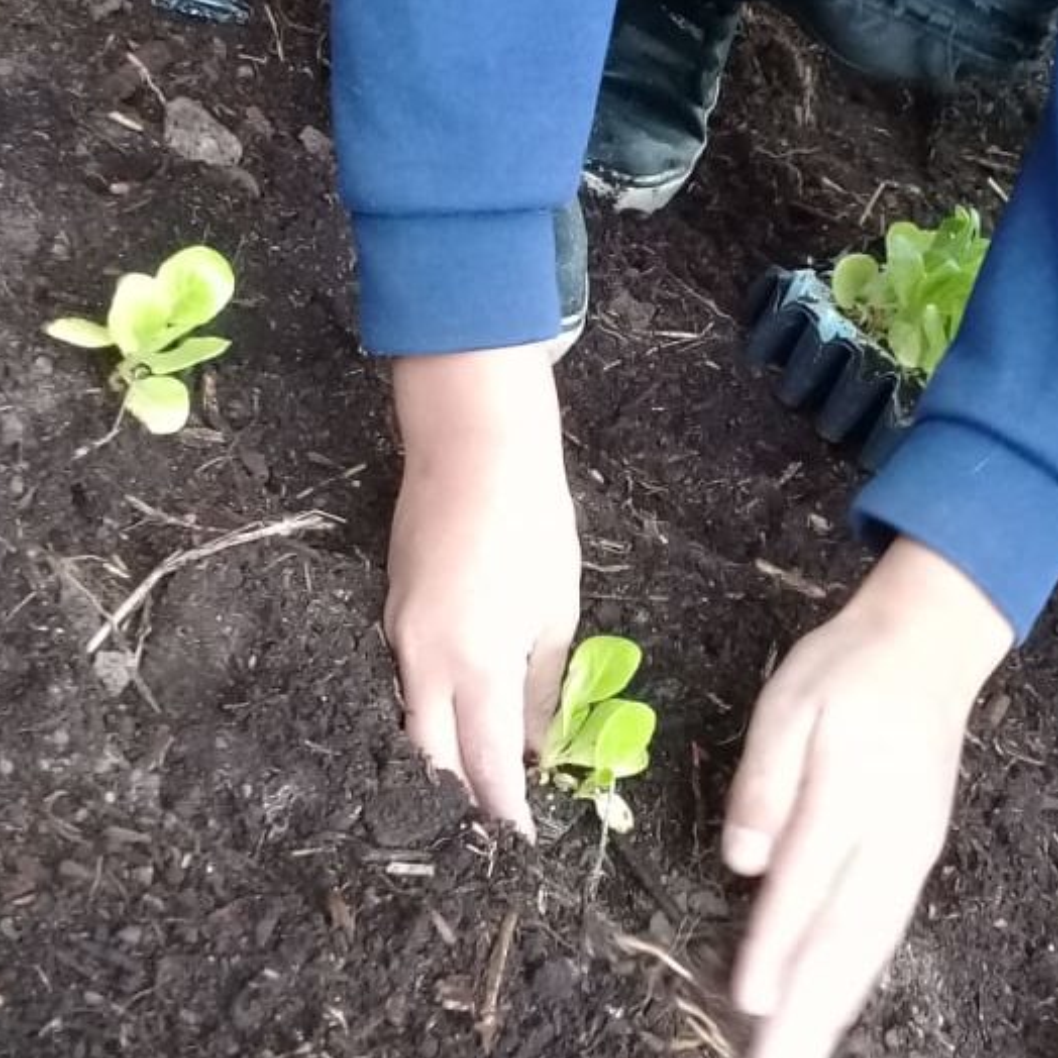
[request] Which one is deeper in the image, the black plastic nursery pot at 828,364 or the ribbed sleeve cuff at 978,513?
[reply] black plastic nursery pot
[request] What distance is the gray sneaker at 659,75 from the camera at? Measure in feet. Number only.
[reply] 4.9
